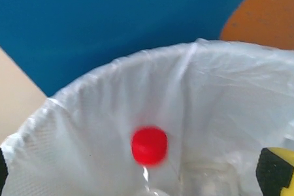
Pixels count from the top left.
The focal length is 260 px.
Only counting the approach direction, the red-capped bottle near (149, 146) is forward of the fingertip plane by 9 cm.
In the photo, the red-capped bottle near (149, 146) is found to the right of the gripper.
